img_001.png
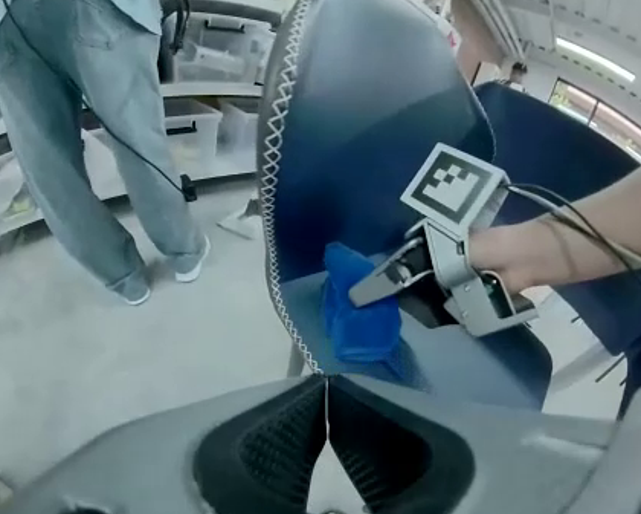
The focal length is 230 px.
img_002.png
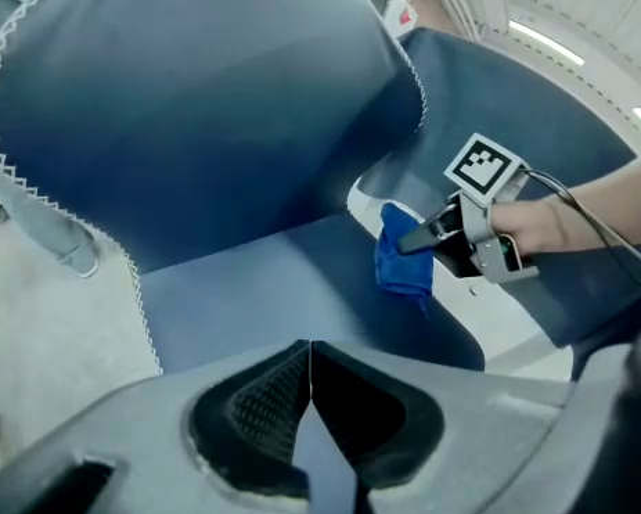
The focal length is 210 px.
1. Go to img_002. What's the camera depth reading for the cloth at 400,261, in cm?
29.9 cm
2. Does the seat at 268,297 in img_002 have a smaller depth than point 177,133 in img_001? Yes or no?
yes
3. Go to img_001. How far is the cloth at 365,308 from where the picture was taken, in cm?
24.8 cm
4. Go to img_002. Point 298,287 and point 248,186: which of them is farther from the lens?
point 298,287
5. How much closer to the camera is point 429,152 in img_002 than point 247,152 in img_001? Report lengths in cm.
93.2 cm
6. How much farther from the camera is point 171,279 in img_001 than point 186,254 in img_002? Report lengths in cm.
53.3 cm
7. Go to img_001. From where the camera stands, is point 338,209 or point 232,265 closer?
point 338,209
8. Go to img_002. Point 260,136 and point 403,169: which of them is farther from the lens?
point 403,169
